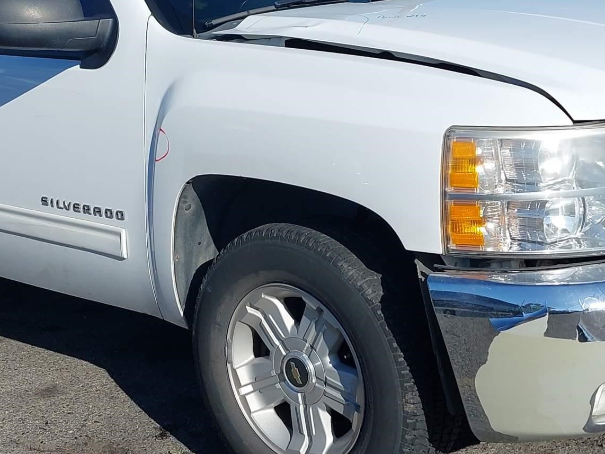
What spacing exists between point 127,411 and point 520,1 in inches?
85.2

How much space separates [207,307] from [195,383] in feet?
4.12

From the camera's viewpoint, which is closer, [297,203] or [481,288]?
[481,288]

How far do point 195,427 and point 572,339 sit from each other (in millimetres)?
1859

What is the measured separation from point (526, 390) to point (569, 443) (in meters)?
1.21

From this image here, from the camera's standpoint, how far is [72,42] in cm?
382

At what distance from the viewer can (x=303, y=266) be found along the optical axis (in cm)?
335

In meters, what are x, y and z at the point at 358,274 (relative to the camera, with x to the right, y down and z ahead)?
(0.16, 0.13, 3.25)

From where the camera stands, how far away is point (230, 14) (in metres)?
3.91

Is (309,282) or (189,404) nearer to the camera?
(309,282)

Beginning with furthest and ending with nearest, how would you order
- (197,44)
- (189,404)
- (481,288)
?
(189,404)
(197,44)
(481,288)

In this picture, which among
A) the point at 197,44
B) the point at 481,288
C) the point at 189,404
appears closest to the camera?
the point at 481,288

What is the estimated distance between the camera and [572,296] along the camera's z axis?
9.67 ft

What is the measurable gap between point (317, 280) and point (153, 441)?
129cm

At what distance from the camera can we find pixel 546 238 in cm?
301

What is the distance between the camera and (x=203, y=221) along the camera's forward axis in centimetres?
378

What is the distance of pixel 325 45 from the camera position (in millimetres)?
3402

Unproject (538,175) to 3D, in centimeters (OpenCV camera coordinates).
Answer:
(60, -13, 298)

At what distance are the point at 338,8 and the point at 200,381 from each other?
1329 mm

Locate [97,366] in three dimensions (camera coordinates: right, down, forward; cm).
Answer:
(-91, 62, 509)

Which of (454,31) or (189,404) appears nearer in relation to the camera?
(454,31)

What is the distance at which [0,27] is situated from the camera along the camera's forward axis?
12.1 feet

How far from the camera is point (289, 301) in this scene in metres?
3.58
